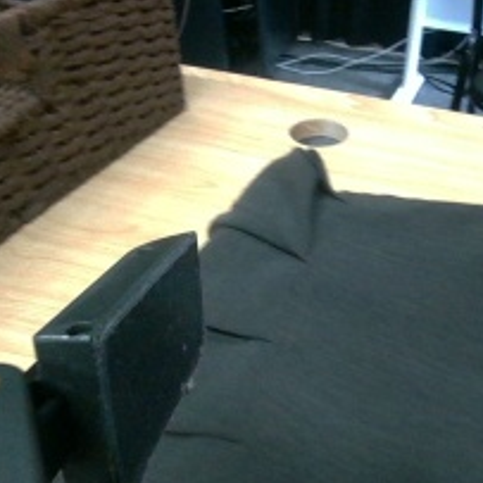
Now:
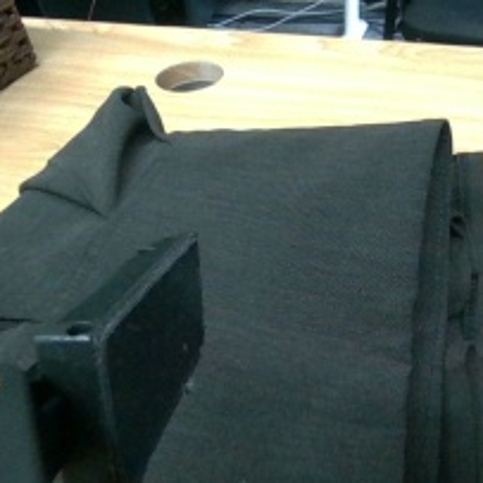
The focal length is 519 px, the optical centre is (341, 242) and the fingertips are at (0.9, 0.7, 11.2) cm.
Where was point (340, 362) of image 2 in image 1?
out of view
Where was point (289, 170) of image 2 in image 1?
[453, 238]
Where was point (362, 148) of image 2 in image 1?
out of view
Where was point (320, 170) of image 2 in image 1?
[481, 241]
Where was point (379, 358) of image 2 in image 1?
out of view
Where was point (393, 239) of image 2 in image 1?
out of view
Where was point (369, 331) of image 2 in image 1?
out of view
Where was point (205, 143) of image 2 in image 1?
[376, 206]
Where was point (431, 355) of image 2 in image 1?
out of view
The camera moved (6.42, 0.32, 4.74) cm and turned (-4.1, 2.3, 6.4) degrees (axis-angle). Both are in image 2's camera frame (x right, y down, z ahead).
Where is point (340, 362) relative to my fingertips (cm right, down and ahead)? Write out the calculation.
Match in image 1: out of view, so can't triangulate
Depth ≈ 16.1 cm
Right of the camera = (x - centre x) * depth / focal length = (340 - 341) * 16.1 / 519 = 0.0 cm
Down from the camera = (y - centre y) * depth / focal length = (362 - 242) * 16.1 / 519 = 3.7 cm
From the fingertips = (right, down, depth) - fingertips = (0.0, 3.7, 16.1) - (0.9, 0.7, 11.2) = (-0.9, 3.0, 4.9) cm
Between the fingers? no
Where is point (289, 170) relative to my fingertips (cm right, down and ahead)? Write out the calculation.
Match in image 1: (453, 238)
Lens distortion: small
Without the rotation = (453, 238) rotated by (4.1, -2.3, -6.4) degrees = (429, 190)
Parallax in x = 429 - 289 = 140 px
Pixels from centre = 429 - 341 = 88 px
Depth = (focal length * move right - pixels from centre * move ahead) / parallax = (519 * 6.42 - 88 * 4.74) / 140 = (3331.98 - 417.12) / 140 = 2914.86 / 140 = 20.8 cm
Right of the camera = (x - centre x) * depth / focal length = (289 - 341) * 20.8 / 519 = -2.1 cm
Down from the camera = (y - centre y) * depth / focal length = (170 - 242) * 20.8 / 519 = -2.9 cm
From the fingertips = (right, down, depth) - fingertips = (-2.1, -2.9, 20.8) - (0.9, 0.7, 11.2) = (-3.0, -3.6, 9.6) cm
Between the fingers? no
